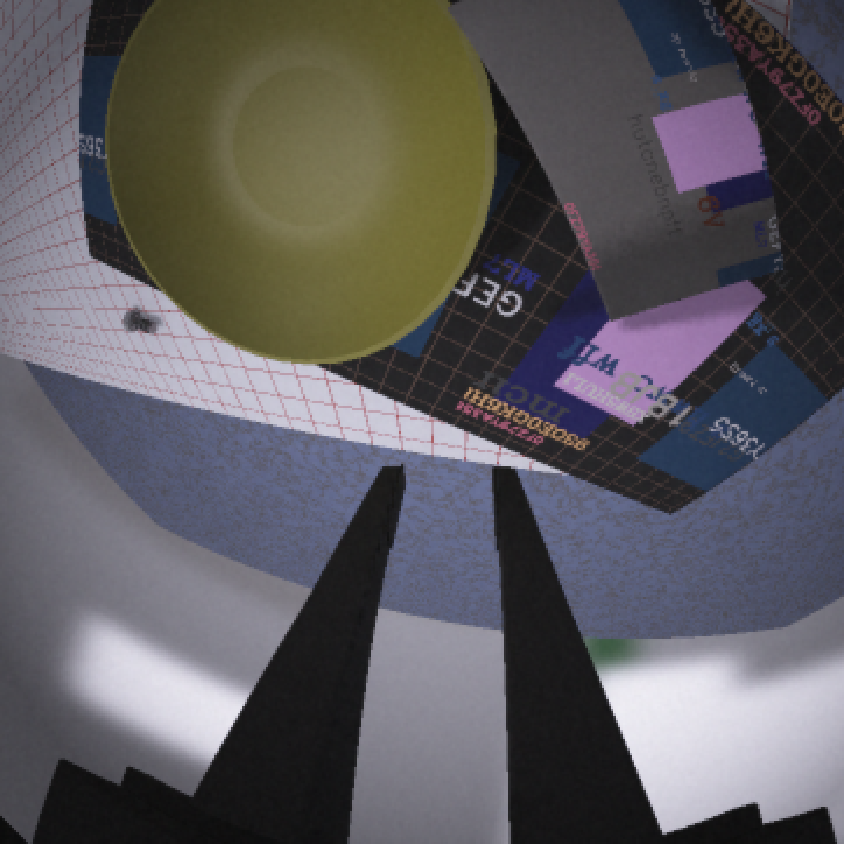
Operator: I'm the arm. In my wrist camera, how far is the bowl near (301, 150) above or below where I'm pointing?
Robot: 11.4 centimetres up.
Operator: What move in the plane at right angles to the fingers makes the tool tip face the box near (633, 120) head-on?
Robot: 3.9 centimetres right; 10.2 centimetres up.
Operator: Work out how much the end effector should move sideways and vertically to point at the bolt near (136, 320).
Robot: 25.2 centimetres left; 3.2 centimetres up.
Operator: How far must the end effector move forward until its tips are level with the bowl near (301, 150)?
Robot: 6.9 centimetres.
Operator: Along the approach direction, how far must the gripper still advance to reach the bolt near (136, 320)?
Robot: 12.0 centimetres.
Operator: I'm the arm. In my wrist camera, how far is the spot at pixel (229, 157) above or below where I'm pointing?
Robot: 12.0 centimetres up.
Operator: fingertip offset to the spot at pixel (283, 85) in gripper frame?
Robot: 7.2 centimetres left; 14.6 centimetres up; 6.1 centimetres forward.
